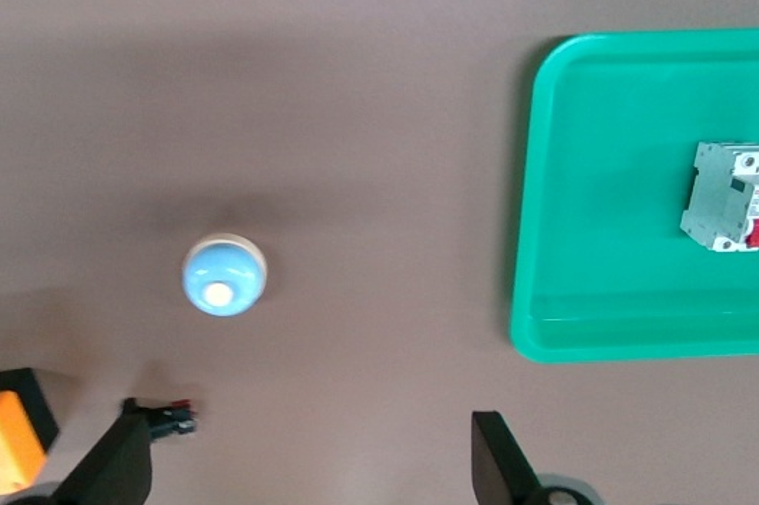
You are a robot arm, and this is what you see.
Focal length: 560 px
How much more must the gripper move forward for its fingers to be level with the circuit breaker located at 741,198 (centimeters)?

Along where the gripper points, the separation between its tips and the circuit breaker located at 741,198 is 22.2 cm.

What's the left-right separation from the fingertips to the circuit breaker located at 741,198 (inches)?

Measured left/right from the fingertips, the circuit breaker located at 741,198 sits 11.3 in right.

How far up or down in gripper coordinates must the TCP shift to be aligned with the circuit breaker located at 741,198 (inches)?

For the arm to point straight at the circuit breaker located at 741,198, its up/down shift in the gripper frame is 2.0 in up.

